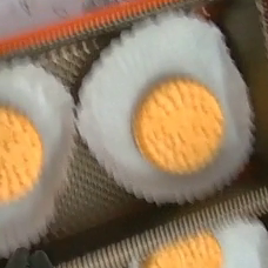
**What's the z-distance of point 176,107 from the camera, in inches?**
10.5 in

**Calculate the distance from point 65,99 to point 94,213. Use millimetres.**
61 mm

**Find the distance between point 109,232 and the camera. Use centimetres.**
25.7 cm

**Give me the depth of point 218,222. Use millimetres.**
260 mm

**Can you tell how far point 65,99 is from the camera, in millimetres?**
251 mm

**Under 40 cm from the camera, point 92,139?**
yep

